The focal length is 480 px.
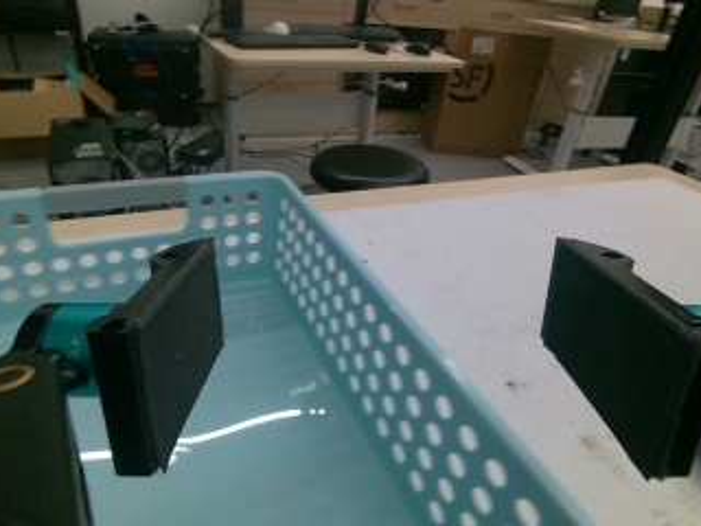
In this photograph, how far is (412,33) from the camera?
2670 mm

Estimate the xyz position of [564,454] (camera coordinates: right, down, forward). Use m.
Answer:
(0.115, 0.104, 0.257)

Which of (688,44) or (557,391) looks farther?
(688,44)

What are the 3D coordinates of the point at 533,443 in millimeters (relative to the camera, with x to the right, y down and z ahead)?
(100, 99, 262)

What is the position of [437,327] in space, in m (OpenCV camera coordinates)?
(0.061, 0.046, 0.337)

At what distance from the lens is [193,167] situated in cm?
214.2

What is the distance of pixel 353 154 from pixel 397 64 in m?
0.406

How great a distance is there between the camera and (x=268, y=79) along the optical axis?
1908mm

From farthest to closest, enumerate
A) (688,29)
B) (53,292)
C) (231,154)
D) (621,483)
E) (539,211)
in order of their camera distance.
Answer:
(231,154) > (688,29) > (539,211) > (53,292) > (621,483)

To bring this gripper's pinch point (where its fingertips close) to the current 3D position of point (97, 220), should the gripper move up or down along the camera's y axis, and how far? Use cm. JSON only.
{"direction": "up", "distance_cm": 4.5}

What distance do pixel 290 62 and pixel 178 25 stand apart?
172.2cm

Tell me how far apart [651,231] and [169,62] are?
2.555 meters

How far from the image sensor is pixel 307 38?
1590mm

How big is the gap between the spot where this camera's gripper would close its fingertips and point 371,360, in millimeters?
132

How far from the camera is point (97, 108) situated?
6.947ft

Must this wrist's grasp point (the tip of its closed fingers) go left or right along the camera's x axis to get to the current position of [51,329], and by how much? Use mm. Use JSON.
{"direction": "left", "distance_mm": 56}

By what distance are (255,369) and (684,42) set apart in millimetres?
1524

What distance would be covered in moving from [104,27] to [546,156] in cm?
254.5

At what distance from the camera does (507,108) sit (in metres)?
2.640

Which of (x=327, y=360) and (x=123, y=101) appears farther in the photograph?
(x=123, y=101)

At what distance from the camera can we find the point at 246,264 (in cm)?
33.7

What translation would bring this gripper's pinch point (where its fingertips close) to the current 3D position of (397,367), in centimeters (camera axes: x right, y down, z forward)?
(1.4, 4.0, 10.4)

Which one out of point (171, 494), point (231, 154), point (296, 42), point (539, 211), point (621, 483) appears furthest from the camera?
point (231, 154)

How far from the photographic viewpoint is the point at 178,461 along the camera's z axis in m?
0.229

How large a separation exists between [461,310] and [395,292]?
0.167 ft

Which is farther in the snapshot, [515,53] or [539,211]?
[515,53]

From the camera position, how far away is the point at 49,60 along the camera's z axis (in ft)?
8.073
